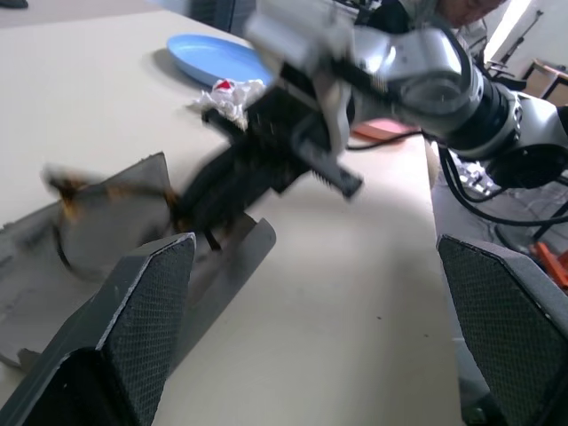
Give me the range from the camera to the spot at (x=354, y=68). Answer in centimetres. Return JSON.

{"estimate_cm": 15.6}

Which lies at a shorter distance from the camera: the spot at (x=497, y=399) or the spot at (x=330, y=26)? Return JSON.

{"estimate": "spot at (x=497, y=399)"}

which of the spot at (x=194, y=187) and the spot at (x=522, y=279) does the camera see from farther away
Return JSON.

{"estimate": "spot at (x=194, y=187)"}

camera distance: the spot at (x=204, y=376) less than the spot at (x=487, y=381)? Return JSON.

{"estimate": false}

